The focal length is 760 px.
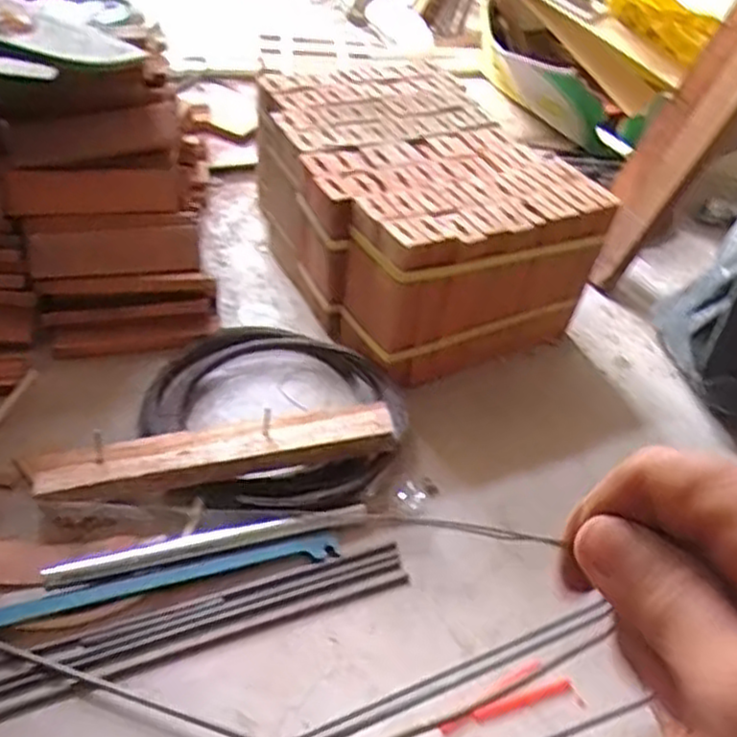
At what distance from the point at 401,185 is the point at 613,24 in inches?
36.48

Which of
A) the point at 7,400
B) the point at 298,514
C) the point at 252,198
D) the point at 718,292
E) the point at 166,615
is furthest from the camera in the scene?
the point at 252,198

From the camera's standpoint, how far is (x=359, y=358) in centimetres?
108.4

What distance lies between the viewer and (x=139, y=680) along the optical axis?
0.733 m

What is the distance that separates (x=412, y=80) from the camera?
137.2cm

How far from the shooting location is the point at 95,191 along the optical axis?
1178mm

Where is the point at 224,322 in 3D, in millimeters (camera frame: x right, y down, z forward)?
(-224, -71, 1181)

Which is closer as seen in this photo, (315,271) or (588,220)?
(588,220)

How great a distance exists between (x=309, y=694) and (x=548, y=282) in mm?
661

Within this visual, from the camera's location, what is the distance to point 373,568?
86.6 centimetres

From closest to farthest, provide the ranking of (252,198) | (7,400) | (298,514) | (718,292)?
(298,514)
(7,400)
(718,292)
(252,198)

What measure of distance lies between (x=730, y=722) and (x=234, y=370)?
949 mm

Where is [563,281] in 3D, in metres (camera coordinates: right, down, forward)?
(0.291, -0.129, 1.132)

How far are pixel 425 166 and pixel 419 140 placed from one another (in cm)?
8.7

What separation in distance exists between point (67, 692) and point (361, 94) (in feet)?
3.332

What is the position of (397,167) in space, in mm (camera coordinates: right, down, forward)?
(43, -296, 1120)

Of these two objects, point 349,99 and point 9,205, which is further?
point 349,99

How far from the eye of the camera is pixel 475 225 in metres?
1.001

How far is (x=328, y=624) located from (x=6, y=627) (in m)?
0.318

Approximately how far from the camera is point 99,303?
3.401ft

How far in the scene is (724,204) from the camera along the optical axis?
147.6 cm

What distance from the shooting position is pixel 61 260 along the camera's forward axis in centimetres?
105.2
